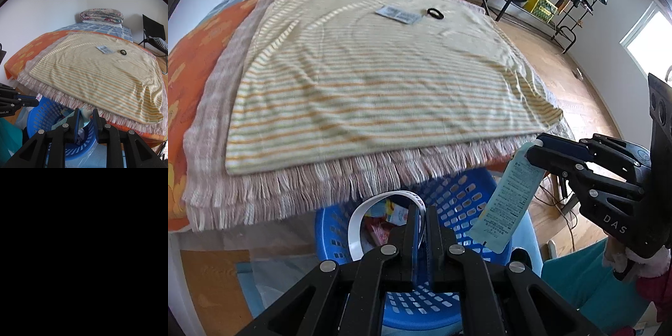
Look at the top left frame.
The distance from the camera to the pinkish-beige fringed checked throw located at (64,98) is 21 cm.
The distance from the camera to the surface at (106,72) is 25 cm.
The distance from the camera to the surface at (31,77) is 26 cm.
The distance from the camera to the surface at (147,68) is 28 cm.
